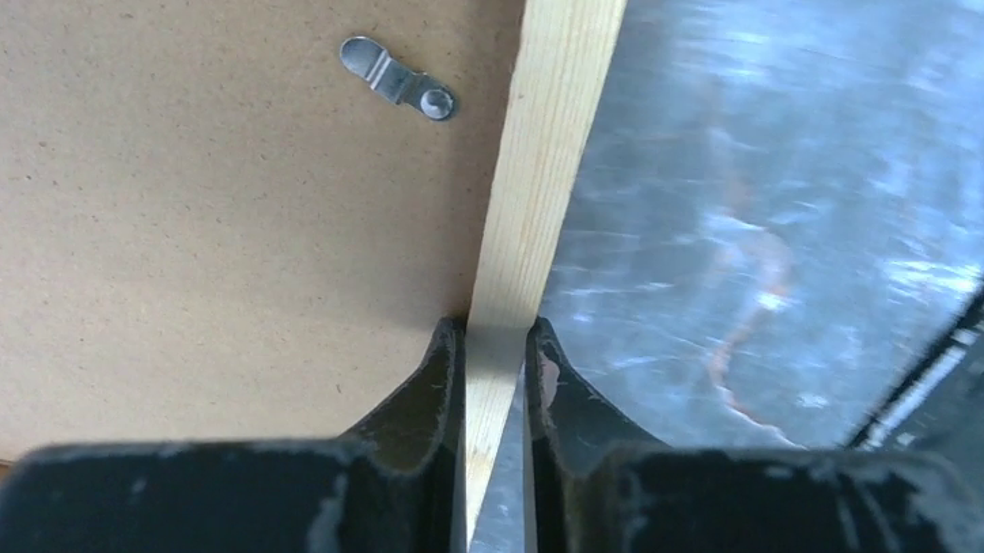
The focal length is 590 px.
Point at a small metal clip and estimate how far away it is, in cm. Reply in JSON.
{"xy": [407, 86], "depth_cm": 11.3}
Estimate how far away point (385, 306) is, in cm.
15.0
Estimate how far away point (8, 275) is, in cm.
15.4
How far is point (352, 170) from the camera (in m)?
0.127
